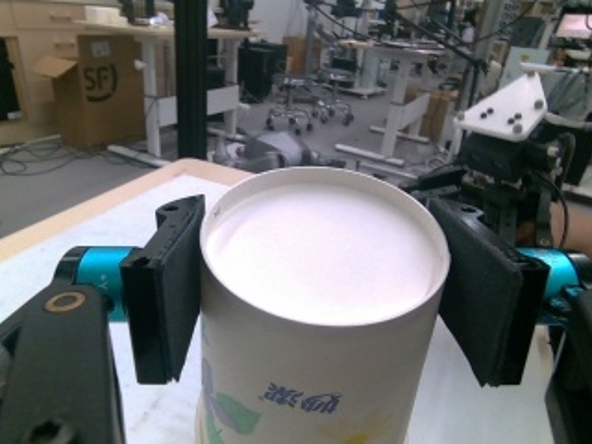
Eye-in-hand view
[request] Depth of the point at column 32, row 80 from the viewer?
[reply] about 93.7 inches
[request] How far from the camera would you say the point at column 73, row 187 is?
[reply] about 76.6 inches
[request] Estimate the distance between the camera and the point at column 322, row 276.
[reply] about 3.3 inches
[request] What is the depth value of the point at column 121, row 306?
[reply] about 3.0 inches
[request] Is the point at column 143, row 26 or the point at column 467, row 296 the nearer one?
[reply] the point at column 467, row 296
